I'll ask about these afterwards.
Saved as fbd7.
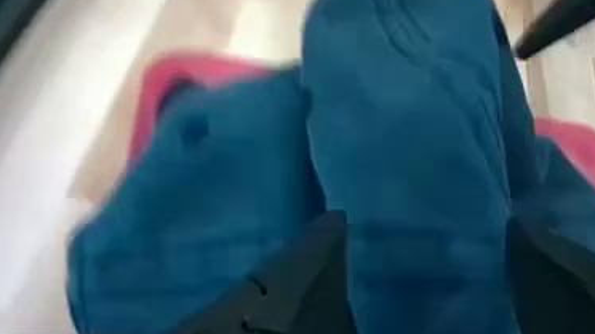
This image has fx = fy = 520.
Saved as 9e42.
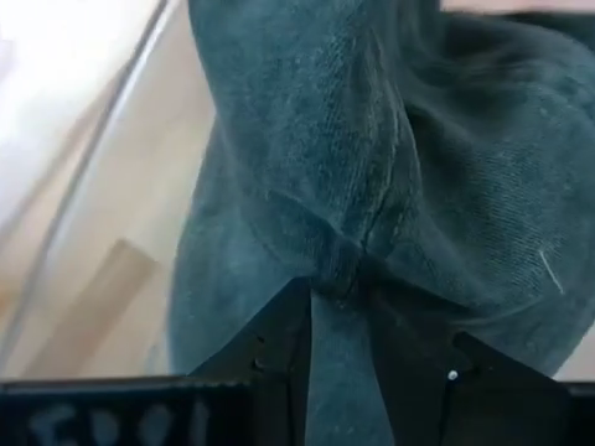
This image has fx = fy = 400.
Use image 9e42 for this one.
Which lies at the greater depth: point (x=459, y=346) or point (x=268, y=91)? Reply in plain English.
Point (x=268, y=91) is the farther one.
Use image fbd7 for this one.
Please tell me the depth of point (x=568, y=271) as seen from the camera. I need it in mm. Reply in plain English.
Roughly 74 mm from the viewpoint.
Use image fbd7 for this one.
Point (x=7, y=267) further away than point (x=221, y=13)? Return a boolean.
false
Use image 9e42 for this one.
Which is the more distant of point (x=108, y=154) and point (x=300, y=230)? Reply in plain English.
Point (x=108, y=154) is further.
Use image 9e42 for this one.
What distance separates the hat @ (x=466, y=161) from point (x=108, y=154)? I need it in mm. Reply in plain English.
Straight line: 158 mm.
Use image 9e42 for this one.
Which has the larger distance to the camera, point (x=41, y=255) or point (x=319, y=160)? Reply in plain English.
Looks like point (x=41, y=255).
